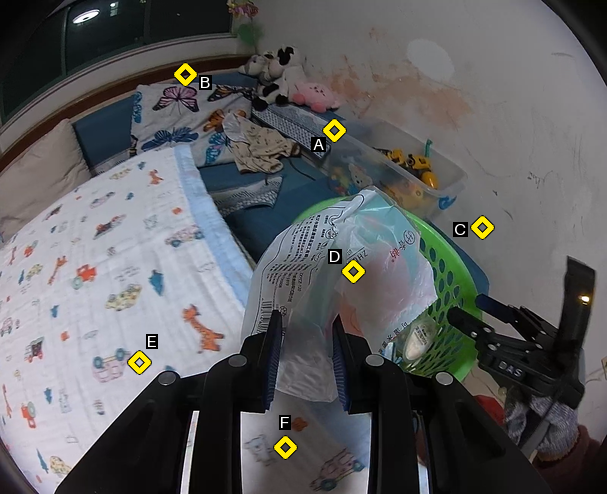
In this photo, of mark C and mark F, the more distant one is mark C.
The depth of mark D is 13 cm.
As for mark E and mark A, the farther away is mark A.
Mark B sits 91 cm from the camera.
